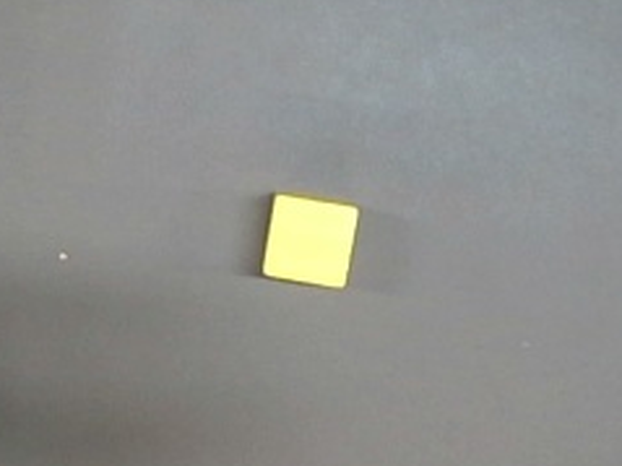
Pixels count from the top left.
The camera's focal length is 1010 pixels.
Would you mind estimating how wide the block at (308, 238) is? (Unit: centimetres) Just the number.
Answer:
5.6
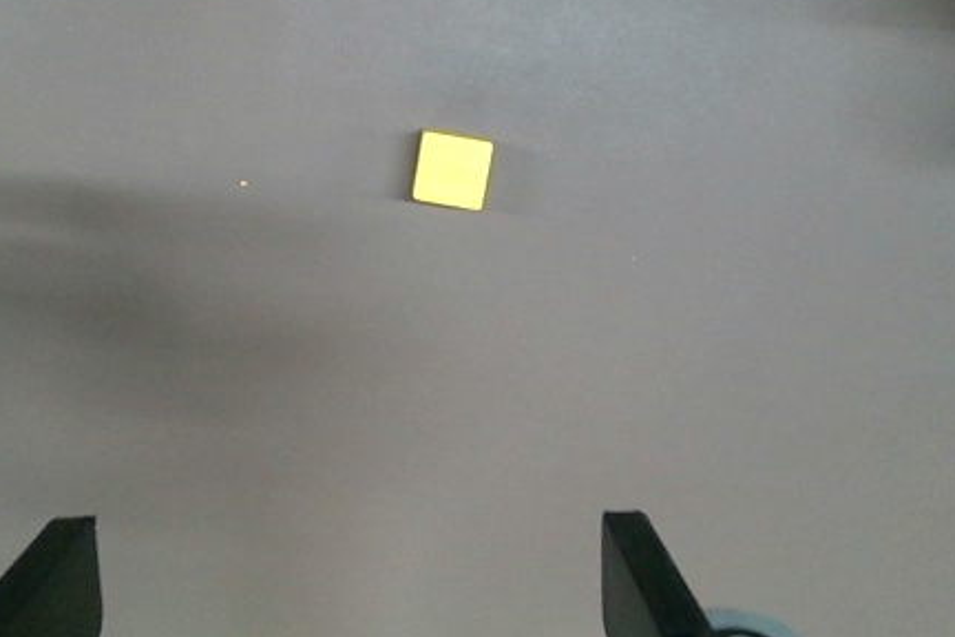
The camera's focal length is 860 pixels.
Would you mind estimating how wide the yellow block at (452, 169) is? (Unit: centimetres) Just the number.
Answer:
5.4
